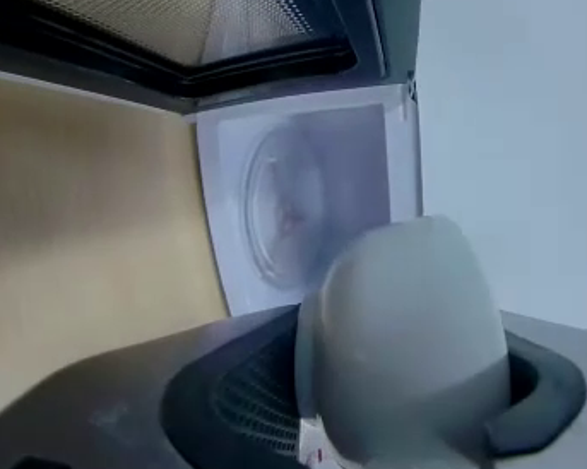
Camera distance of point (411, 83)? 15.7 centimeters
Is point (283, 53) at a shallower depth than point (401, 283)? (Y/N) N
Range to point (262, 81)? 17.2 centimeters
